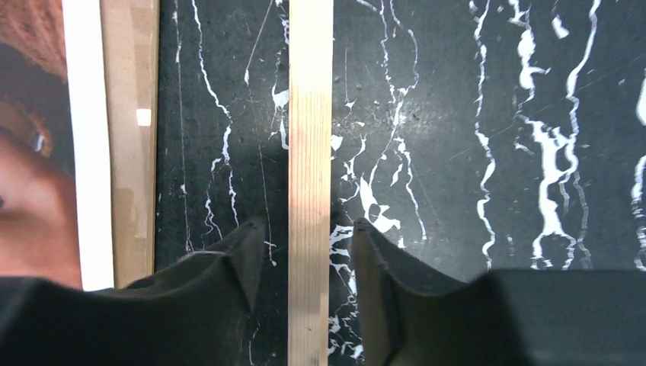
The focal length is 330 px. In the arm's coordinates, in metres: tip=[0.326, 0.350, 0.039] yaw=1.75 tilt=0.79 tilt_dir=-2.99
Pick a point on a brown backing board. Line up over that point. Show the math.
Brown backing board: at (308, 312)
Going straight down, the gripper lands at: (306, 223)
Gap right in the picture: about 0.000 m
Gap up in the picture: about -0.045 m
Picture right, in the arm's axes = (cos(yaw), sin(yaw)) = (cos(1.75), sin(1.75)) = (-0.178, 0.984)
Picture up, in the arm's axes = (-sin(yaw), cos(yaw)) = (-0.984, -0.178)
Move = gap right * picture right + gap up * picture up = 0.000 * (-0.178, 0.984) + (-0.045) * (-0.984, -0.178) = (0.044, 0.008) m
New position = tip + move = (0.326, 0.350) + (0.044, 0.008) = (0.370, 0.358) m
Length of the move = sqrt(0.044^2 + 0.008^2) = 0.045 m
Lined up to begin with (within 0.02 m)? 0.045 >= 0.02, so no
